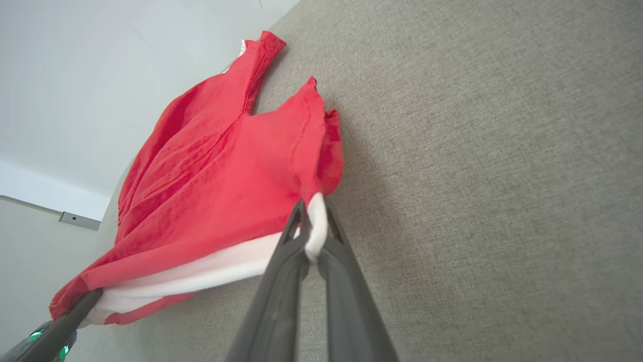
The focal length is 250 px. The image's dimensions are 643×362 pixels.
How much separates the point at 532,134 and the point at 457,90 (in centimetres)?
4.9

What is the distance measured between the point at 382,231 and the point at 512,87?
0.105 metres

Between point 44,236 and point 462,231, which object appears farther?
point 44,236

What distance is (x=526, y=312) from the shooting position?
3.96 inches

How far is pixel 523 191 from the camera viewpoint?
0.112m

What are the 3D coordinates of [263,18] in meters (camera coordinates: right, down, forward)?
(-0.127, -0.407, 0.544)

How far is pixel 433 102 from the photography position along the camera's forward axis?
152 mm

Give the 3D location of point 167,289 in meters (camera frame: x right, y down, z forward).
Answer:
(-0.123, 0.072, 0.195)

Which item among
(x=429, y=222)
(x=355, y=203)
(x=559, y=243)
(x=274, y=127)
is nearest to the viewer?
(x=559, y=243)

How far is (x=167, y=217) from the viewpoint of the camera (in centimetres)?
22.6

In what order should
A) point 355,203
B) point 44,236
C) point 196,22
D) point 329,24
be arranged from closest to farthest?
point 355,203 < point 329,24 < point 196,22 < point 44,236

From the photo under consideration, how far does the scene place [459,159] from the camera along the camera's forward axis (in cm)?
13.2

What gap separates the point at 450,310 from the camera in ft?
0.382

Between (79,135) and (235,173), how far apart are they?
95.1 centimetres

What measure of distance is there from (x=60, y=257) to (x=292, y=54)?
137.9 centimetres

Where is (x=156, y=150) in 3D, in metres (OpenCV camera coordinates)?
(-0.216, -0.066, 0.322)

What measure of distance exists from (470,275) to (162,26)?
2.455 ft

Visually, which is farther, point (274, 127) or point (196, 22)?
point (196, 22)

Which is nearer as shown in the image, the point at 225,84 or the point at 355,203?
the point at 355,203

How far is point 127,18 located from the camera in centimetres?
52.6

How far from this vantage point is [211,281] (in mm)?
177

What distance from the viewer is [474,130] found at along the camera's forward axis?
133 mm

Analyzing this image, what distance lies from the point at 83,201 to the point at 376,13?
1.458 m
